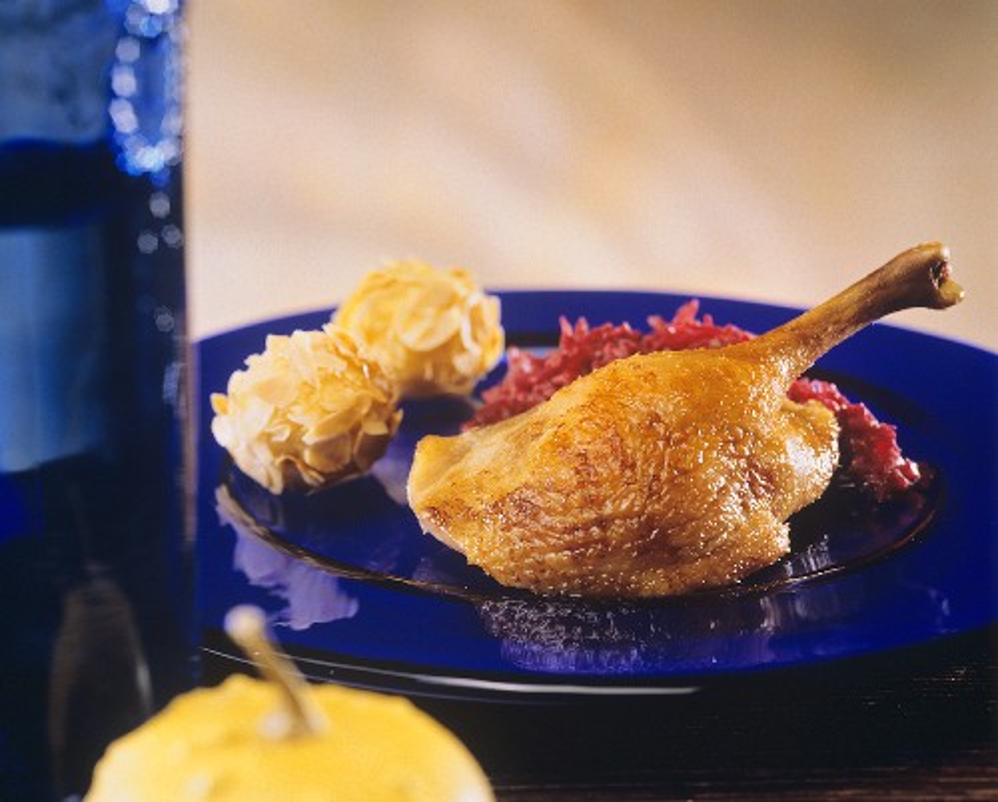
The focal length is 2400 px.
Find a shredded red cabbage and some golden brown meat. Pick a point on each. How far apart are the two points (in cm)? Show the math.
Shredded red cabbage: at (677, 336), depth ≈ 84.7 cm
Golden brown meat: at (657, 459), depth ≈ 71.9 cm
Offset across the image ≈ 4.3 cm
Depth offset = 84.7 - 71.9 = 12.8 cm
Straight-line distance = sqrt(offset across the image^2 + depth offset^2) = sqrt(4.3^2 + 12.8^2) = 13.5 cm
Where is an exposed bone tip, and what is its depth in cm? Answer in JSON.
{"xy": [941, 274], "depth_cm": 80.5}
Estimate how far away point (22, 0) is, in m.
0.584
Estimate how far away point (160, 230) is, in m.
0.619
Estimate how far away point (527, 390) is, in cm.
85.9
